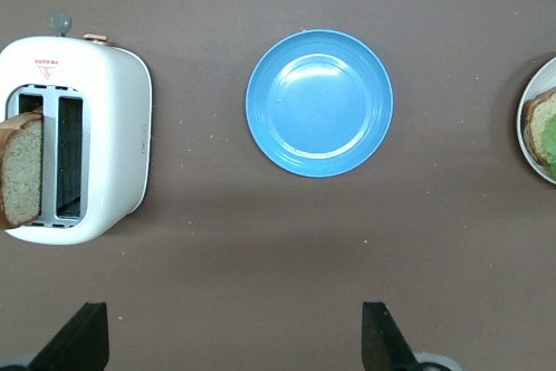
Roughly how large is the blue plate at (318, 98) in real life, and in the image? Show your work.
Physical size ≈ 19.9 cm
Opposite edges: (319, 29), (319, 177)
Size in pixels = 177 − 29 = 148 px
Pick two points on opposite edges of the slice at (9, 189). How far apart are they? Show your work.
Physical size ≈ 10.4 cm
Opposite edges: (9, 228), (11, 118)
Size in pixels = √((11 − 9)² + (228 − 118)²) = 110 px
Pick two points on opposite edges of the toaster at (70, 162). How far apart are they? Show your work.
Physical size ≈ 21.8 cm
Opposite edges: (70, 37), (70, 244)
Size in pixels = 244 − 37 = 207 px
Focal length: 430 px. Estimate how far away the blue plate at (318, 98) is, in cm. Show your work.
Depth = focal length × physical size ÷ size in pixels = 430 × 19.9 ÷ 148 = 57.8 cm
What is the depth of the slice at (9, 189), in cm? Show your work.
Depth = focal length × physical size ÷ size in pixels = 430 × 10.4 ÷ 110 = 40.7 cm
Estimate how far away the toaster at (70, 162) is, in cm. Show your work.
Depth = focal length × physical size ÷ size in pixels = 430 × 21.8 ÷ 207 = 45.3 cm
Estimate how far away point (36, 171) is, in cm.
44.7
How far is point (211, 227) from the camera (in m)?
0.627
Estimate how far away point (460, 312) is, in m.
0.646
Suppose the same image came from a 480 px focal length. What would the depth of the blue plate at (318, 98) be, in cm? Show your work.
Depth = focal length × physical size ÷ size in pixels = 480 × 19.9 ÷ 148 = 64.5 cm
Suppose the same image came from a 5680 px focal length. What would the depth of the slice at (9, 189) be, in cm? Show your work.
Depth = focal length × physical size ÷ size in pixels = 5680 × 10.4 ÷ 110 = 537.0 cm
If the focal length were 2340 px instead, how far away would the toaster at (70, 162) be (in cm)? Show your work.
Depth = focal length × physical size ÷ size in pixels = 2340 × 21.8 ÷ 207 = 246.4 cm
